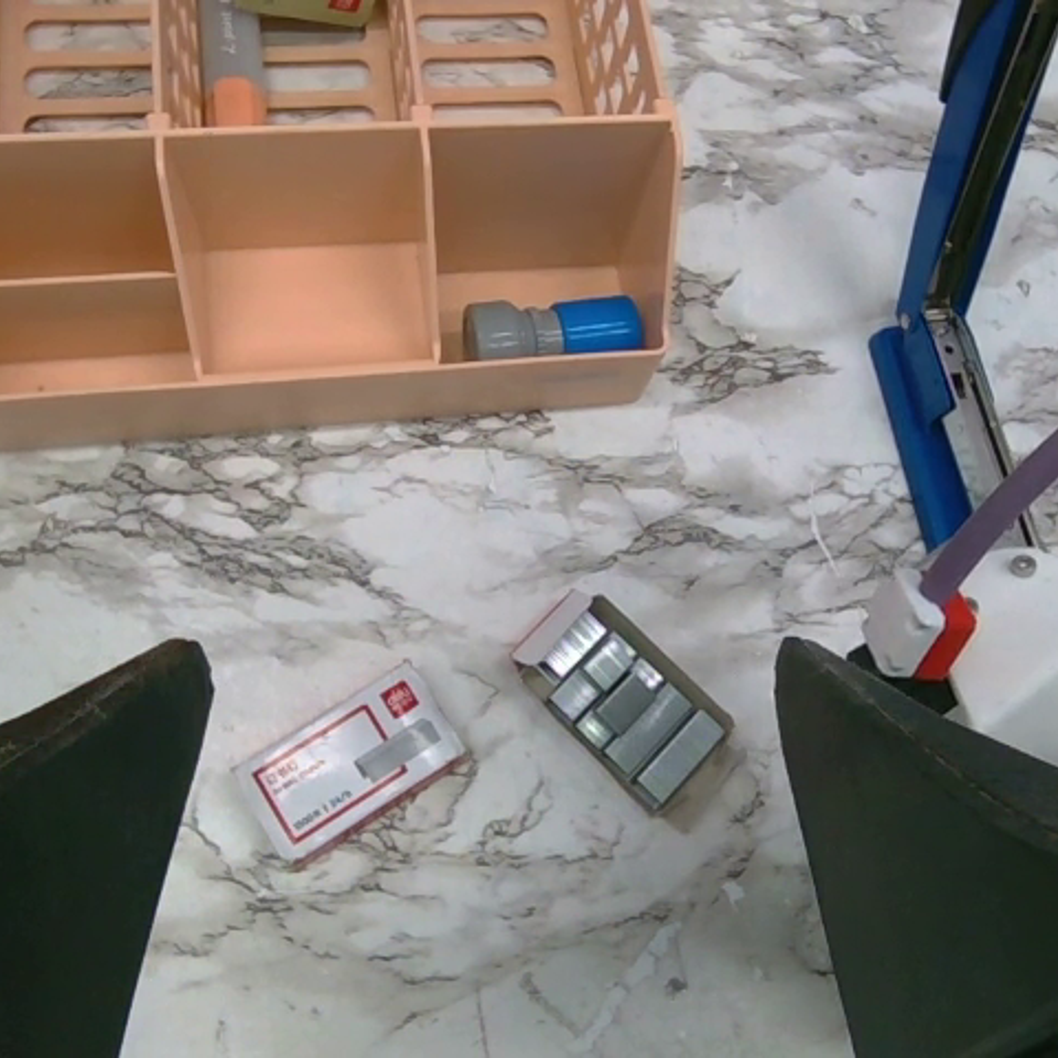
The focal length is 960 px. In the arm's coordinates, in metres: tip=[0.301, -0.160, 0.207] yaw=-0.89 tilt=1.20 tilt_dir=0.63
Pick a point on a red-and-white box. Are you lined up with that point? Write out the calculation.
Red-and-white box: pixel (366, 754)
Spot straight below the gripper: (438, 767)
Offset right in the image: about -0.023 m
Offset up in the image: about 0.005 m
Image right, in the arm's axes = (cos(yaw), sin(yaw)) = (cos(-0.89), sin(-0.89)) = (0.629, -0.777)
Image up, in the arm's axes = (-sin(yaw), cos(yaw)) = (0.777, 0.629)
Move = offset right * image right + offset up * image up = -0.023 * (0.629, -0.777) + 0.005 * (0.777, 0.629) = (-0.011, 0.021) m
Goal = tip + move = (0.301, -0.160) + (-0.011, 0.021) = (0.290, -0.139) m
Distance to move = sqrt((-0.011)^2 + 0.021^2) = 0.024 m
Lined up (within 0.02 m)? 0.024 >= 0.02, so no
